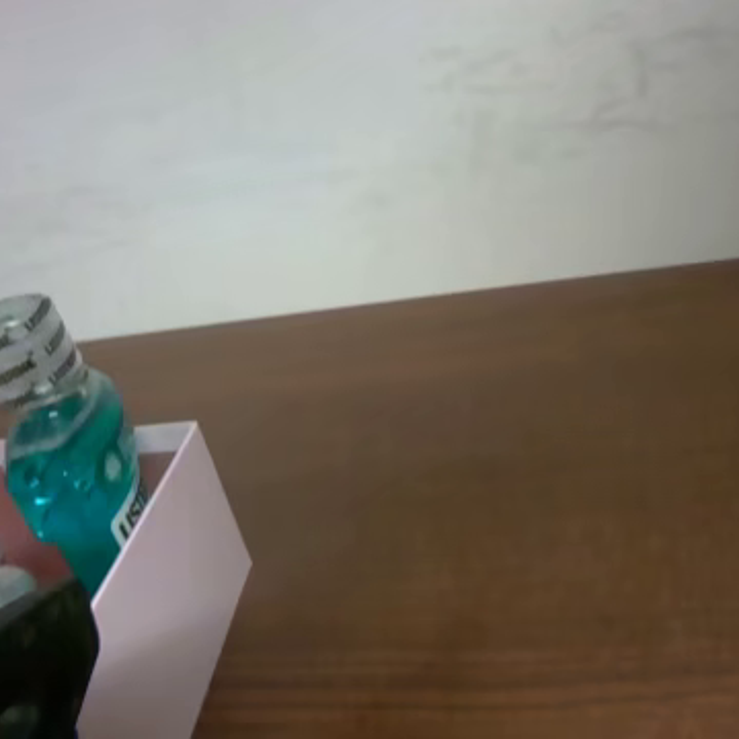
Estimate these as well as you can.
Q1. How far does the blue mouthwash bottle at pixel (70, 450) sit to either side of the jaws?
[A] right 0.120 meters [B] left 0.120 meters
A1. B

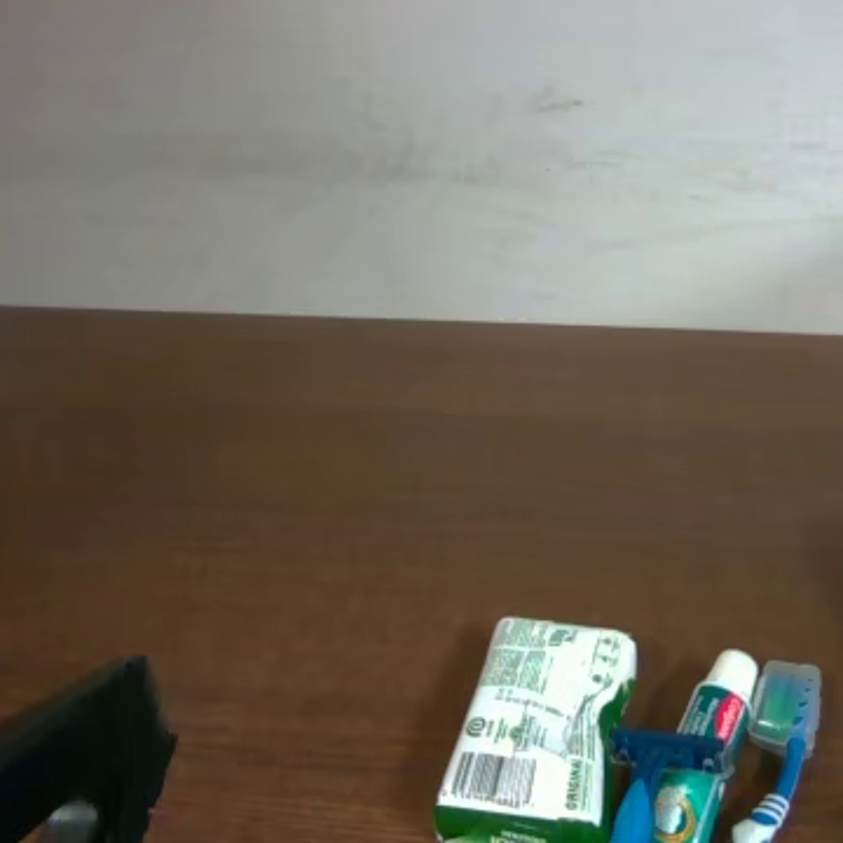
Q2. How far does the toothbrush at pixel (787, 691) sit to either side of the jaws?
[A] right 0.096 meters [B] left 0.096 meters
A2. A

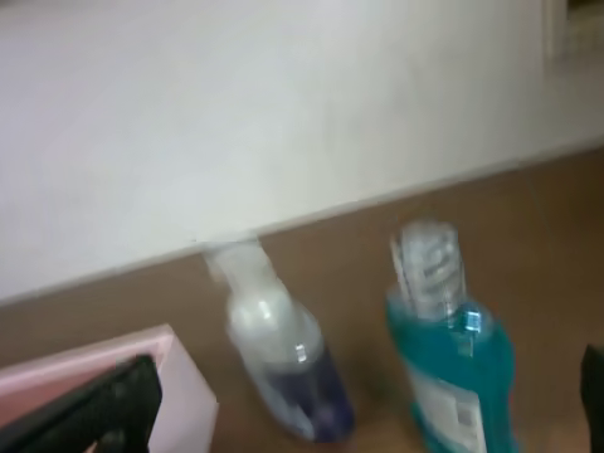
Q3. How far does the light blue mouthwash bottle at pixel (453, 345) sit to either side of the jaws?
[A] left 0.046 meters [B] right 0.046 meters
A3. B

